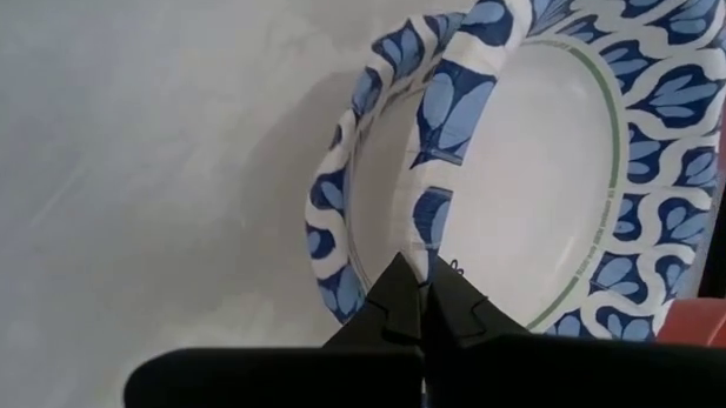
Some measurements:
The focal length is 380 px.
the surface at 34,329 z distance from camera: 12.1 centimetres
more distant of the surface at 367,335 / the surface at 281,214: the surface at 281,214
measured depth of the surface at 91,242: 12.9 centimetres
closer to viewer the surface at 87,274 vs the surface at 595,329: the surface at 87,274
